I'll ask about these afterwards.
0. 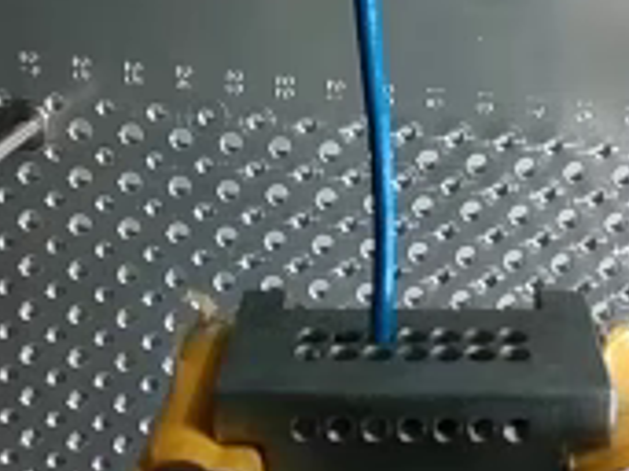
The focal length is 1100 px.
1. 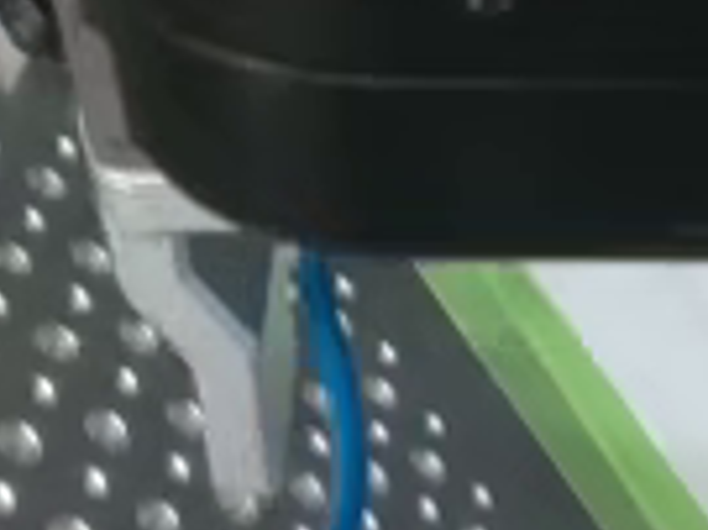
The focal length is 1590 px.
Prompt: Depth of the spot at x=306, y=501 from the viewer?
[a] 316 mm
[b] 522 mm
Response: [a]

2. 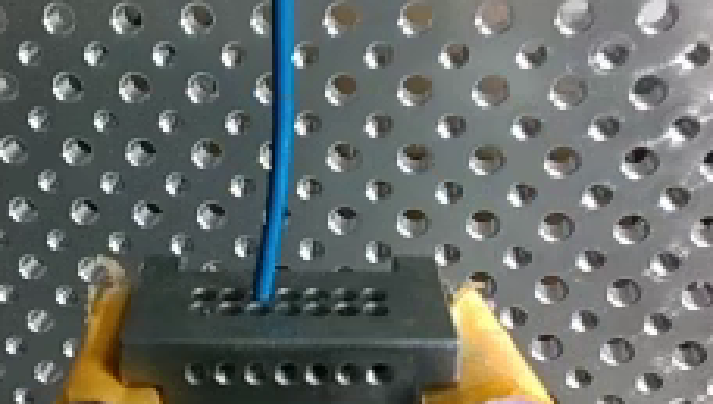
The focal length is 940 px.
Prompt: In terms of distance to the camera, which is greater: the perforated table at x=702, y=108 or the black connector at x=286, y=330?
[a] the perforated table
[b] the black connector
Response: [a]

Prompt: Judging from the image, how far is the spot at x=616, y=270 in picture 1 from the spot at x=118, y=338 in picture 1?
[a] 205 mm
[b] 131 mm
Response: [a]

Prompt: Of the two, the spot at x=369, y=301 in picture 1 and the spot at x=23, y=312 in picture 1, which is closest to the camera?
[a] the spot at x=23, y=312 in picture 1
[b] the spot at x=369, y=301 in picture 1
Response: [a]

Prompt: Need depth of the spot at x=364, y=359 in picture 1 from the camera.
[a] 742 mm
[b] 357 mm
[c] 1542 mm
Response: [b]

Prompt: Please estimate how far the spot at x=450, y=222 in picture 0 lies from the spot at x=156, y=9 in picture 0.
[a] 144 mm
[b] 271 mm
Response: [a]

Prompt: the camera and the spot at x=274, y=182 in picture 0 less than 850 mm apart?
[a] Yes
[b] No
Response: [a]

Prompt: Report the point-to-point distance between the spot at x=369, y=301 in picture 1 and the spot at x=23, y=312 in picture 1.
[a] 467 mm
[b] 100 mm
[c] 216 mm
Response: [b]

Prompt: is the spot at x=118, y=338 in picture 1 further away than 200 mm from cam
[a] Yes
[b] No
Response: [a]

